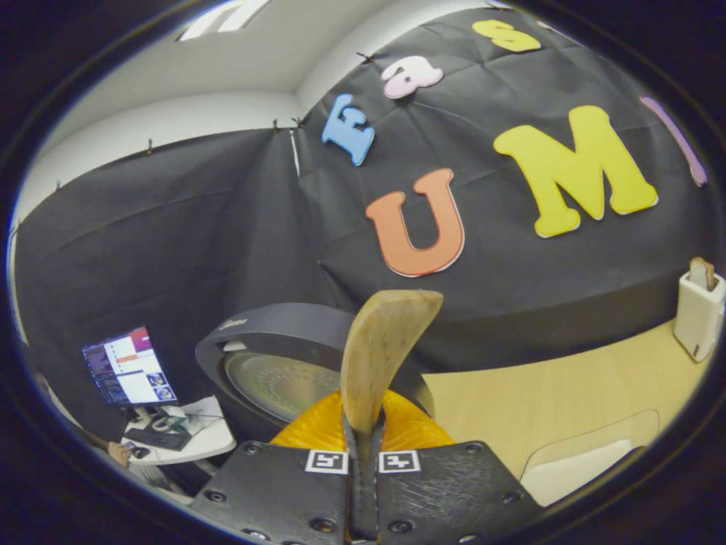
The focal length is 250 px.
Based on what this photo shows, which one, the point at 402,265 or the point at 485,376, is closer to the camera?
the point at 485,376

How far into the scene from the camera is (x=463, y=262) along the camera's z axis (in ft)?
2.13

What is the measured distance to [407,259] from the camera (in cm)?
78.7

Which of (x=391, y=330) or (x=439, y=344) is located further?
(x=439, y=344)

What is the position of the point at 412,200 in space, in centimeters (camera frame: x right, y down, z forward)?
(15.3, -25.7, 73.6)

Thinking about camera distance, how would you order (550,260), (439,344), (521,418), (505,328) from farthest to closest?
(439,344)
(505,328)
(550,260)
(521,418)

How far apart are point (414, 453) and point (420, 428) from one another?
2.5cm

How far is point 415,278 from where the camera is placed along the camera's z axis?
30.62 inches

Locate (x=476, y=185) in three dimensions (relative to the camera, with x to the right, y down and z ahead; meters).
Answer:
(0.300, -0.270, 0.578)

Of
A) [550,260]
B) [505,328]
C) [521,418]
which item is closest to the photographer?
[521,418]

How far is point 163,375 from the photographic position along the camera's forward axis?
0.72 m

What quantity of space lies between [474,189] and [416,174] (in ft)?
0.67

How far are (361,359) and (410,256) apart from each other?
712 millimetres

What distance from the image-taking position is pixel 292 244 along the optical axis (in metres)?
1.04

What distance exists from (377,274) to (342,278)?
18.5 cm

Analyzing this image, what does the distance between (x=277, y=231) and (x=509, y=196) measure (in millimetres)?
887

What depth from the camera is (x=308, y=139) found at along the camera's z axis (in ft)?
3.56

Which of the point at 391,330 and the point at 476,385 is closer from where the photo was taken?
the point at 391,330

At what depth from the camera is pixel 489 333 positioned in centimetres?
61.8

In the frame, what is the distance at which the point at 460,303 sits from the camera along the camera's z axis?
669mm

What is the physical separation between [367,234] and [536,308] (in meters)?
0.63

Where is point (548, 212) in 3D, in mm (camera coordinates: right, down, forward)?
(433, -173, 451)

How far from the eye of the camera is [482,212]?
1.912 feet
